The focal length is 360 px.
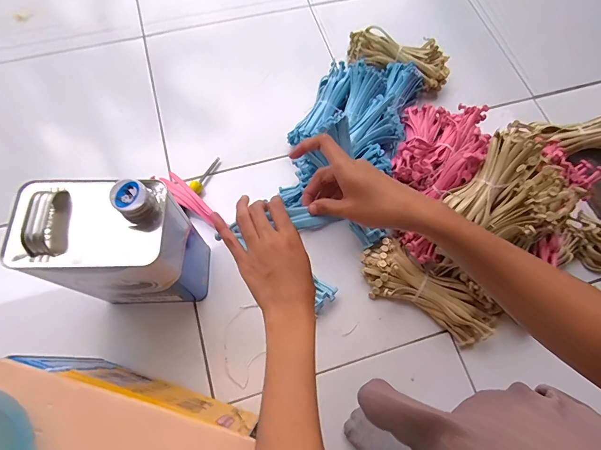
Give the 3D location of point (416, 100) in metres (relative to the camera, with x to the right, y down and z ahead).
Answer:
(0.252, -0.270, 0.777)

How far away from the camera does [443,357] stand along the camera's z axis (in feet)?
1.917

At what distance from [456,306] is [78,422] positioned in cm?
51.1

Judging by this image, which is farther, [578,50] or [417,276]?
[578,50]

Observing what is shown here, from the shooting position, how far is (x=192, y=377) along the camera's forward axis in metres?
0.634

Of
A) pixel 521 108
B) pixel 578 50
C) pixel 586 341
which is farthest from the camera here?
pixel 578 50

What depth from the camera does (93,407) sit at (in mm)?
330

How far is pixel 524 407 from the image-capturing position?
0.215 meters

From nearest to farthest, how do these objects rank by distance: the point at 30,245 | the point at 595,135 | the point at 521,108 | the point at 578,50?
the point at 30,245, the point at 595,135, the point at 521,108, the point at 578,50

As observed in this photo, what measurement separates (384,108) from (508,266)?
422 mm

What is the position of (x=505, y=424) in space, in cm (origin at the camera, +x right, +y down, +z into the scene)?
(12.1, 11.8, 21.1)

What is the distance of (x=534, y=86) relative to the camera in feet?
4.037

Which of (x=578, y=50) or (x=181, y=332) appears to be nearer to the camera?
(x=181, y=332)

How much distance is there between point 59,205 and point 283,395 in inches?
13.51

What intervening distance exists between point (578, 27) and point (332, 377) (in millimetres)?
1115

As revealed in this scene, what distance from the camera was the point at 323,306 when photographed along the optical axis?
600 millimetres

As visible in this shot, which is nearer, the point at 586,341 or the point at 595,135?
the point at 586,341

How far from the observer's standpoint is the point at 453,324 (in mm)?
578

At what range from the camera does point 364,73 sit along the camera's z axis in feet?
2.261

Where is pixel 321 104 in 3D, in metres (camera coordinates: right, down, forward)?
(0.041, -0.233, 0.699)

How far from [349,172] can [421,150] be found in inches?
12.75

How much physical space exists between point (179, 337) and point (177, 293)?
12.4cm

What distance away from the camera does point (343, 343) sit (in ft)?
1.925
